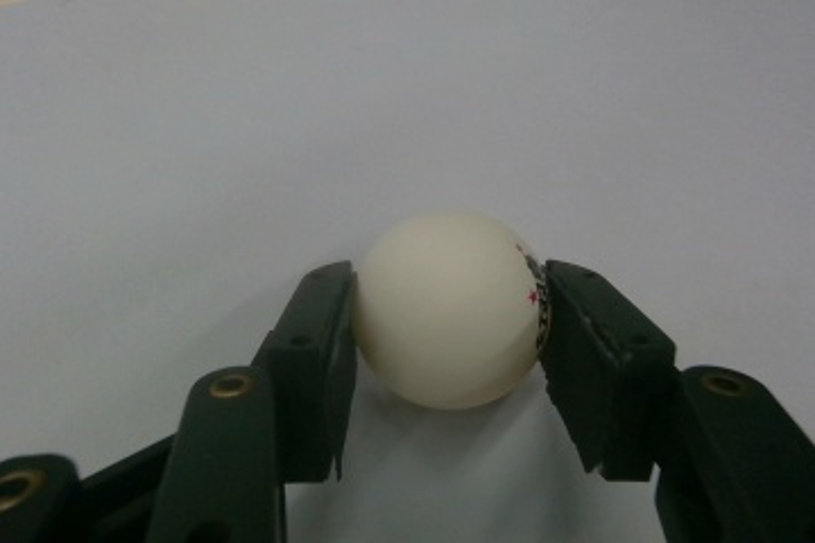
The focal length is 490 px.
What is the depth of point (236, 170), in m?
0.142
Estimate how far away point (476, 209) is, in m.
0.143
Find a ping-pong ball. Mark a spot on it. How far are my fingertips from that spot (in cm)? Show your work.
Where the fingertips would meet: pixel (443, 304), depth ≈ 11.4 cm
Ping-pong ball: pixel (451, 311), depth ≈ 7.1 cm
Ahead = object depth - fingertip depth = 7.1 - 11.4 = -4.3 cm
Right of the fingertips ≈ -0.2 cm
Down from the fingertips ≈ -0.2 cm
Total distance = sqrt(ahead^2 + right^2 + down^2) = sqrt((-4.3)^2 + (-0.2)^2 + (-0.2)^2) = 4.3 cm
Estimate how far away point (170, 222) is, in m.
0.129
